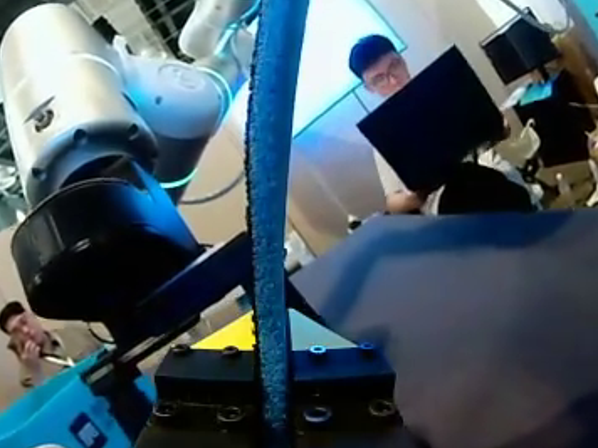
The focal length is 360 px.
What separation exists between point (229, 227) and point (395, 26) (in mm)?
1770

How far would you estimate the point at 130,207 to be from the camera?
124 millimetres

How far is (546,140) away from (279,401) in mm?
2475

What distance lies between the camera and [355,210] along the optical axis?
84.48 inches

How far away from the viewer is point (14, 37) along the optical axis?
0.610ft

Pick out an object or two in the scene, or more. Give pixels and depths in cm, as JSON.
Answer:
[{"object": "thin blue insole", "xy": [278, 185], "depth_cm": 6.4}]

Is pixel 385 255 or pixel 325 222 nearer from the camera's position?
pixel 385 255

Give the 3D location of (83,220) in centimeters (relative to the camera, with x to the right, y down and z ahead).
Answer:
(-7.6, 0.1, 10.9)

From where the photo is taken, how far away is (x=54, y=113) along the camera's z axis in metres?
0.16

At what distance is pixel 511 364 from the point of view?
0.707 ft

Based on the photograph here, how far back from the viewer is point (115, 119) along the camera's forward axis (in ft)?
0.58

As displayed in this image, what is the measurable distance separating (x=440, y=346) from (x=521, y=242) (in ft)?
0.51

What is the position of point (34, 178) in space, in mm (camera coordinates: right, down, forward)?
(-148, -21, 158)

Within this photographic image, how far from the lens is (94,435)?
374 mm

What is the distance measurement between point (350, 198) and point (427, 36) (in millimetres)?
1285

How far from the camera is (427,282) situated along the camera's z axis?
0.43m

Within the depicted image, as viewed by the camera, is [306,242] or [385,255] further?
[306,242]

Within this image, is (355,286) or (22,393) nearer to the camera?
(355,286)
